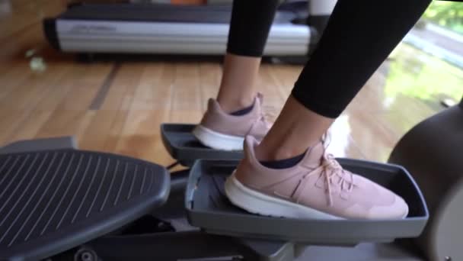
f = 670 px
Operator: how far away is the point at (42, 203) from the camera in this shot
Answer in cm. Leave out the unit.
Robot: 100.6
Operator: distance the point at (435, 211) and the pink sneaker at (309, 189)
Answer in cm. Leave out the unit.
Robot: 21.0
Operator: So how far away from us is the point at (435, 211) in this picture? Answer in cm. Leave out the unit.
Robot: 101.4
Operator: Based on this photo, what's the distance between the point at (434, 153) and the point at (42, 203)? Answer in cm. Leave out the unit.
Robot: 61.2
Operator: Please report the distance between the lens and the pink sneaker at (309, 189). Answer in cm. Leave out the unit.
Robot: 95.2
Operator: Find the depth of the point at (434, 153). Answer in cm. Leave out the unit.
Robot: 106.0
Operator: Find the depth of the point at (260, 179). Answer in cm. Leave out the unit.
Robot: 95.5
